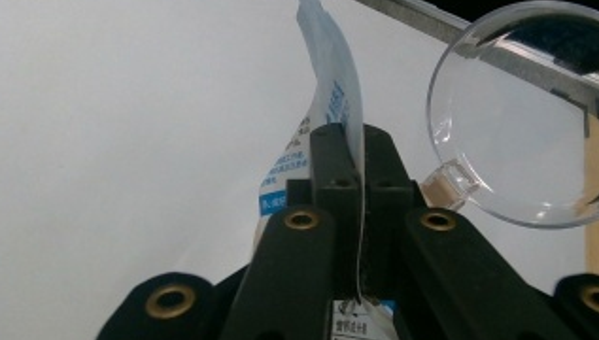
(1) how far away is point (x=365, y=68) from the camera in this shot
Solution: 348 millimetres
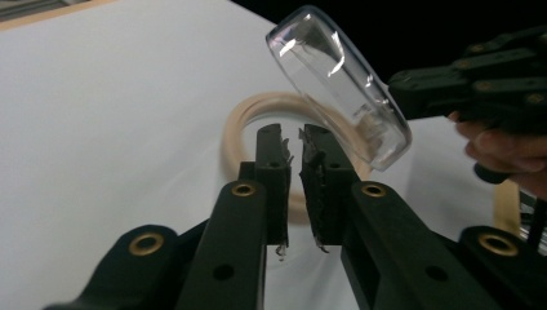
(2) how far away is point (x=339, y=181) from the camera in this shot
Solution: 82 millimetres
